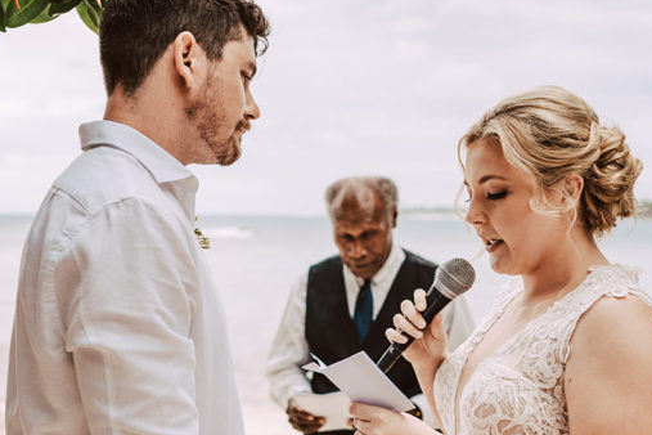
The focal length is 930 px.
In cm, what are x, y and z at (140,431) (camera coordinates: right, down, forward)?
(-28, 32, 135)

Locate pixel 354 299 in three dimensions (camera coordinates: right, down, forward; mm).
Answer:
(113, 338, 3825)

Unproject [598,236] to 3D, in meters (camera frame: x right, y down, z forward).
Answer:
(0.59, 0.04, 2.11)

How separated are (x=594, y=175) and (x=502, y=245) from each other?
24 cm

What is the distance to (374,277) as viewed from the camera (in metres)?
3.84

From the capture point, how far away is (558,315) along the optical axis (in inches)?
76.4

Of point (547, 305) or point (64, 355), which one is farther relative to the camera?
point (547, 305)

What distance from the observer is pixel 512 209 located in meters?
2.03

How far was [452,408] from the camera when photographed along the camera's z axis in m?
2.19

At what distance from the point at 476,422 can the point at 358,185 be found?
199 cm

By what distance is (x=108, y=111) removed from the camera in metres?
1.59

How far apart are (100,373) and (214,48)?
0.60 m

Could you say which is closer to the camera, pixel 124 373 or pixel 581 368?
pixel 124 373

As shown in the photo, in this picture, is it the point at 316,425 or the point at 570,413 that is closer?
the point at 570,413

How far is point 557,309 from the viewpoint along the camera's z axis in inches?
77.0

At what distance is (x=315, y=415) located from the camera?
11.5 feet

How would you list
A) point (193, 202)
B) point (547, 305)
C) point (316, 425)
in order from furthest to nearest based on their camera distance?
point (316, 425), point (547, 305), point (193, 202)

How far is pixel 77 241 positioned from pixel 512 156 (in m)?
0.96

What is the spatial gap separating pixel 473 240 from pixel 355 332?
33.5 meters

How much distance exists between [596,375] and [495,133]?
0.54m

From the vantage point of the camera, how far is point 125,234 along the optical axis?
1.40 m

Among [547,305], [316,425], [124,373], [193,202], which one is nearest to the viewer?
[124,373]

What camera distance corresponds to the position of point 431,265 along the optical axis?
3.92 m
